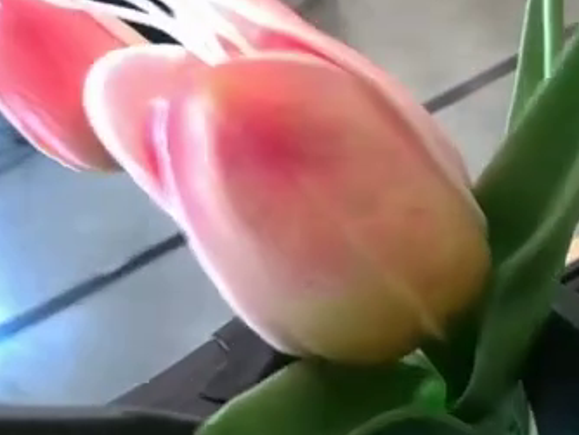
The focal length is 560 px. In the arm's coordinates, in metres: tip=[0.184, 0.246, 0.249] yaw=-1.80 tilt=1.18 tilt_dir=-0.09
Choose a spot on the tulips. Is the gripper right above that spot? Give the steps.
Tulips: at (286, 214)
Going straight down, the gripper lands at: (426, 298)
Offset right in the image ≈ -0.006 m
Offset up in the image ≈ -0.019 m (measured parallel to the ground, though from here the point appears above the landing spot)
Image right, in the arm's axes = (cos(yaw), sin(yaw)) = (cos(-1.80), sin(-1.80)) = (-0.227, -0.974)
Image up, in the arm's axes = (-sin(yaw), cos(yaw)) = (0.974, -0.227)
Move = offset right × image right + offset up × image up = -0.006 × (-0.227, -0.974) + (-0.019) × (0.974, -0.227) = (-0.017, 0.010) m
New position = tip + move = (0.184, 0.246) + (-0.017, 0.010) = (0.167, 0.256) m
Length of the move = √((-0.017)² + 0.010²) = 0.01972 m
Lined up (within 0.02 m)? 0.01972 < 0.02, so yes
